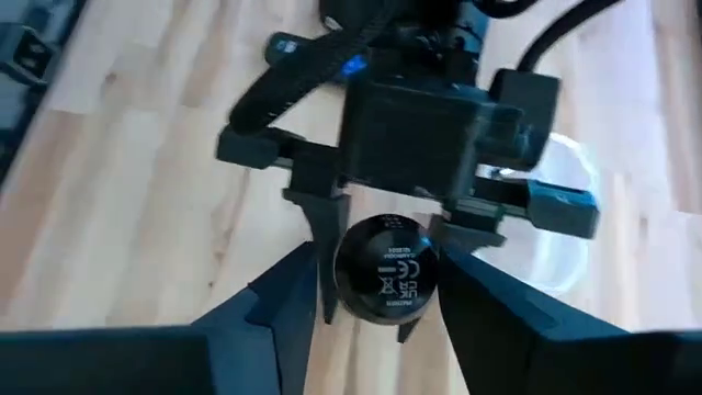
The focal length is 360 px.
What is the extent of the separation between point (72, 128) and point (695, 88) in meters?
0.67

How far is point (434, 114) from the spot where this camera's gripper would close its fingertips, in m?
0.06

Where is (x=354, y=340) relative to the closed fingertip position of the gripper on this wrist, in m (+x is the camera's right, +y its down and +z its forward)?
(-0.007, 0.103, 0.191)

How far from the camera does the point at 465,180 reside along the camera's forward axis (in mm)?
143

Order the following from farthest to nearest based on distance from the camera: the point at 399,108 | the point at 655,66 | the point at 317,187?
the point at 655,66 → the point at 317,187 → the point at 399,108

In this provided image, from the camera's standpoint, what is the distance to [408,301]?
98mm

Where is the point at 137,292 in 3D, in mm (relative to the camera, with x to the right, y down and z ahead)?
(-185, 82, 304)

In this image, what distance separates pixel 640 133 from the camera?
0.37m

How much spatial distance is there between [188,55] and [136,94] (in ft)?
0.23

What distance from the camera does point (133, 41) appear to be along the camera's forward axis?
0.40 meters

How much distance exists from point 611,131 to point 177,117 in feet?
1.50

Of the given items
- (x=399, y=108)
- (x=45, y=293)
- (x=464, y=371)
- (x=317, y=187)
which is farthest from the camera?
(x=45, y=293)

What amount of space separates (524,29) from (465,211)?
1.144 ft

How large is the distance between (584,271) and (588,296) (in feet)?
0.07

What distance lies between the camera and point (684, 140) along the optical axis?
1.222 feet

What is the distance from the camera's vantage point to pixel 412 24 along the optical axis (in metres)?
0.15

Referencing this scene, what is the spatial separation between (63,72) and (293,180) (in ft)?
1.23

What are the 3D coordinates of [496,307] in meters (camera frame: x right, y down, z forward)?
(0.029, 0.022, 0.070)

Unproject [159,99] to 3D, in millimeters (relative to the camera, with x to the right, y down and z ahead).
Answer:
(-202, -104, 371)

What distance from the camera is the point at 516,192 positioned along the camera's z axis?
0.17 m

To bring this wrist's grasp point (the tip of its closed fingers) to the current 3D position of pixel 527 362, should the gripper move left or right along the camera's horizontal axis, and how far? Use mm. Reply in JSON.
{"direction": "right", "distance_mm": 20}

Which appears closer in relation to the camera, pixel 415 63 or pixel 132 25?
pixel 415 63

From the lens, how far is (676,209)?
0.35m

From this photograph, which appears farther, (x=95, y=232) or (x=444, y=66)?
(x=95, y=232)

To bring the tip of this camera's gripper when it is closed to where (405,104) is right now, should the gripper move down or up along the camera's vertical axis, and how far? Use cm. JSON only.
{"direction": "up", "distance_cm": 5.4}

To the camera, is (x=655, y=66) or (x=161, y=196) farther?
(x=655, y=66)

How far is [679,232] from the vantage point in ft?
1.12
